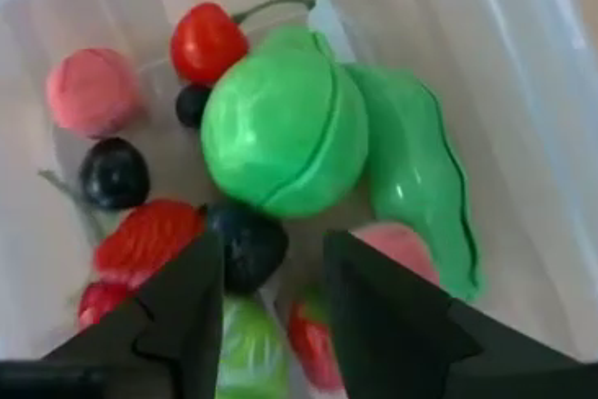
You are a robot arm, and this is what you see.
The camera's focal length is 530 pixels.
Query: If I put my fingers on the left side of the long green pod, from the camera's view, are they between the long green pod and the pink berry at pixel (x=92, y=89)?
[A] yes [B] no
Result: [A]
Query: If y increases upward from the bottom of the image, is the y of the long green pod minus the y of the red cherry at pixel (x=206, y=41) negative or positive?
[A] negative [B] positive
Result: [A]
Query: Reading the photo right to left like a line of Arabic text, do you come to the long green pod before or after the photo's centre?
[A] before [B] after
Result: [A]
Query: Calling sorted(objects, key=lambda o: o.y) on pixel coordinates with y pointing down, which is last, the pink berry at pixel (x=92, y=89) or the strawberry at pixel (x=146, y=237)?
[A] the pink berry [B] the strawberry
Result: [B]
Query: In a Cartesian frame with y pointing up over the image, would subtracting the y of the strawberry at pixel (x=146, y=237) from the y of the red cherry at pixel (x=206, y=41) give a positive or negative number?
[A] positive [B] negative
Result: [A]
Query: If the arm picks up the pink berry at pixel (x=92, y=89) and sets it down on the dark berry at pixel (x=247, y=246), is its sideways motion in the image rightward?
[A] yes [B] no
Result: [A]
